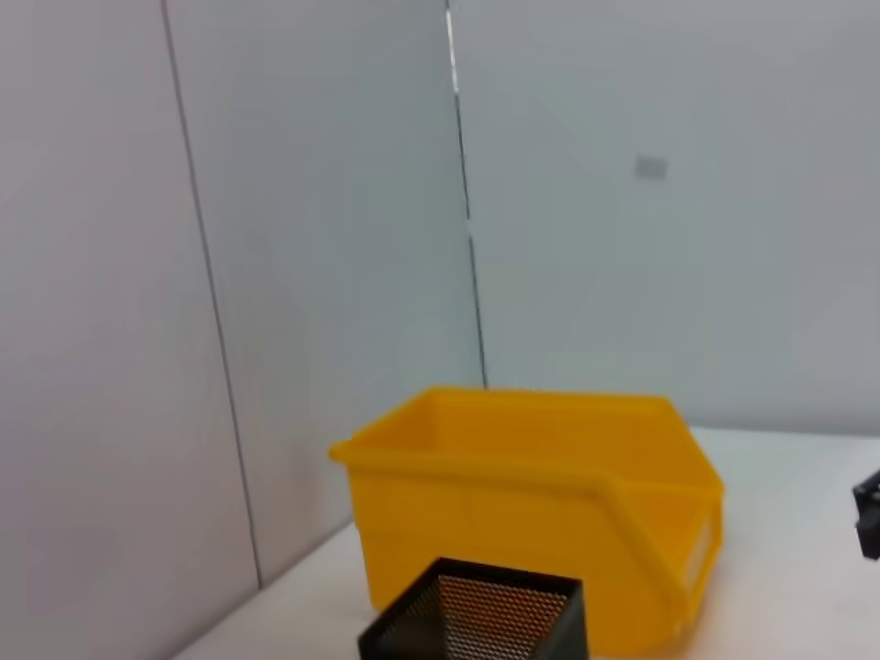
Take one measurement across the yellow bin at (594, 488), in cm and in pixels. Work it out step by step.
Physical span ≈ 23.5 cm
Edge pixels: (355, 515), (721, 529)
Span in the image = √((721 - 355)² + (529 - 515)²) = 366 px
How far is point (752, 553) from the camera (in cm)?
59.6
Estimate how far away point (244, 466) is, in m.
0.610
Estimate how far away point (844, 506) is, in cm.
64.9
